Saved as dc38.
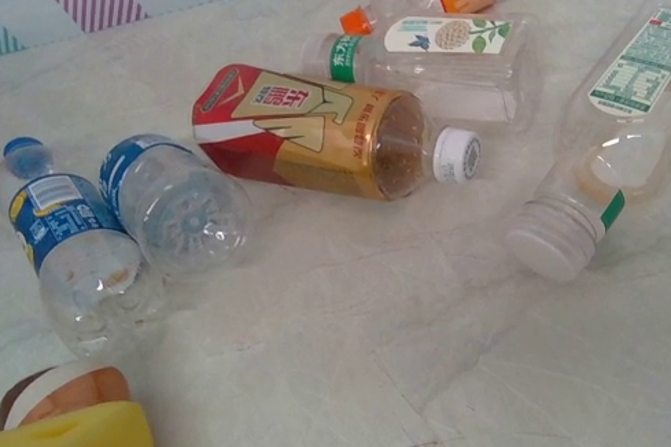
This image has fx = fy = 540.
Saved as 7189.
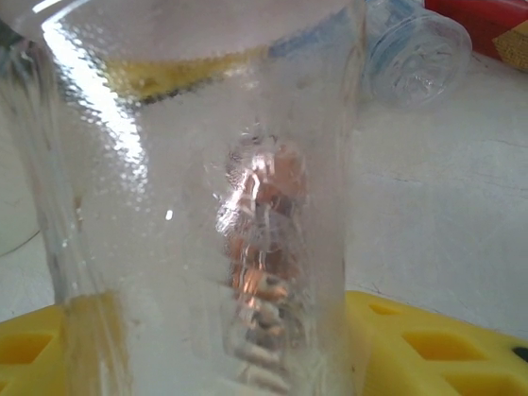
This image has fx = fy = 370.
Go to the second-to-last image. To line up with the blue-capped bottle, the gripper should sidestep left.
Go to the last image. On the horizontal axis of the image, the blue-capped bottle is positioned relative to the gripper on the right.
